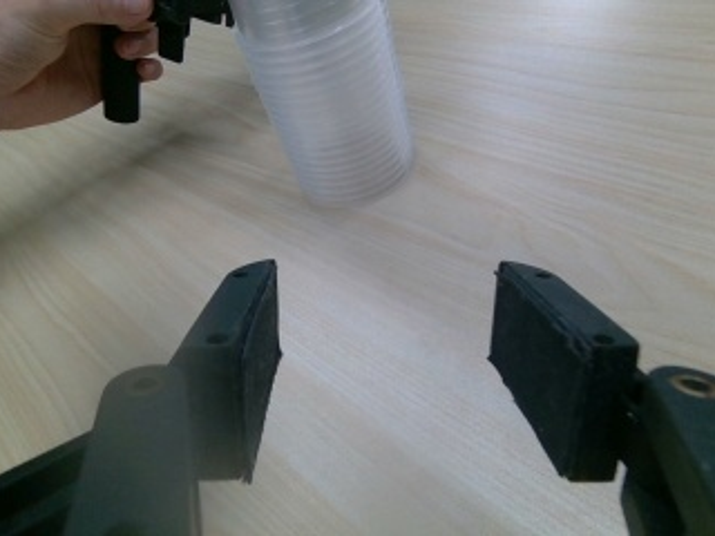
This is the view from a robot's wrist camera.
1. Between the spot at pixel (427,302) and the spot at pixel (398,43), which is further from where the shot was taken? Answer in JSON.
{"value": "spot at pixel (398,43)"}
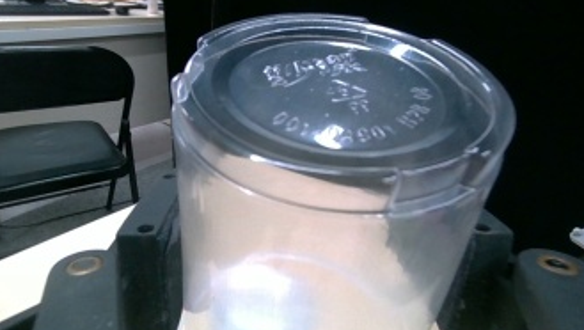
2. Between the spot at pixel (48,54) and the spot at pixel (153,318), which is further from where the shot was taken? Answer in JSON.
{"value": "spot at pixel (48,54)"}
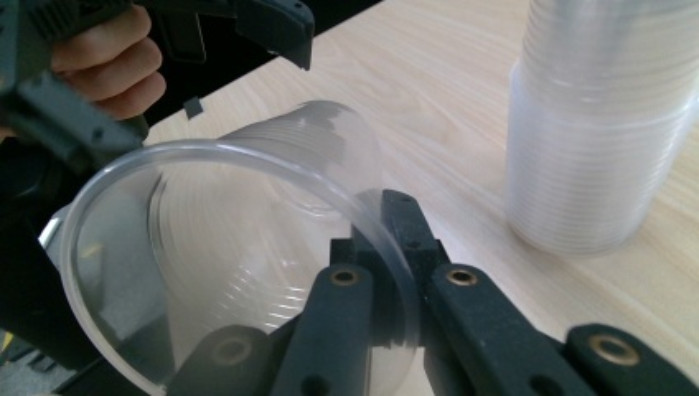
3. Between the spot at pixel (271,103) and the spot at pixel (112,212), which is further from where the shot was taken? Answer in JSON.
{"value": "spot at pixel (271,103)"}
